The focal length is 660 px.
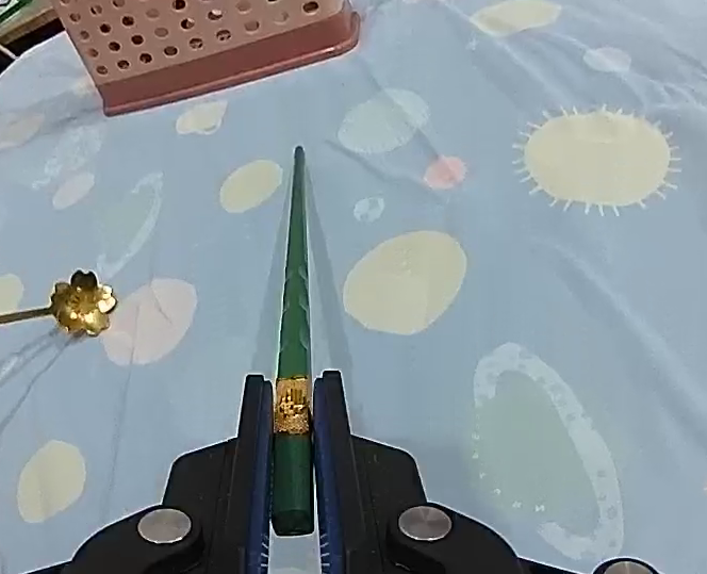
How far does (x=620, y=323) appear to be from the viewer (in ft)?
0.643

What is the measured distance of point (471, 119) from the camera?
0.290 meters

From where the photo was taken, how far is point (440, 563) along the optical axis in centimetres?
7.4

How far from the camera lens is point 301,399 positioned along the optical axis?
0.401ft

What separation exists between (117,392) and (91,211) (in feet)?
0.464

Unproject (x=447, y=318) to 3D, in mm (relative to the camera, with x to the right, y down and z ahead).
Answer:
(32, 11, 219)

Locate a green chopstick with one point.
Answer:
(293,294)

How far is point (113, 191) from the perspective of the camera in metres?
0.349

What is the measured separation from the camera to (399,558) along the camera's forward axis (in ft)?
0.256

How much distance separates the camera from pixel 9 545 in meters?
0.202

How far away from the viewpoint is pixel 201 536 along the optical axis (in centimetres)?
7.8

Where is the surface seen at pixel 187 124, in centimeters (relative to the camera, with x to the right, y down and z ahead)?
(-9.7, -9.5, 37.1)

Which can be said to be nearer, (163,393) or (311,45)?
(163,393)

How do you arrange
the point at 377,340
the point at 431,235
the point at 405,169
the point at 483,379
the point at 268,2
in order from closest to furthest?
the point at 483,379, the point at 377,340, the point at 431,235, the point at 405,169, the point at 268,2

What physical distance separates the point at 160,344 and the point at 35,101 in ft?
1.185

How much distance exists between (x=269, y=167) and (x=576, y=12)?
7.55 inches

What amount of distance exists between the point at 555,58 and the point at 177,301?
8.41 inches

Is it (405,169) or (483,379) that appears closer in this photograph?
(483,379)
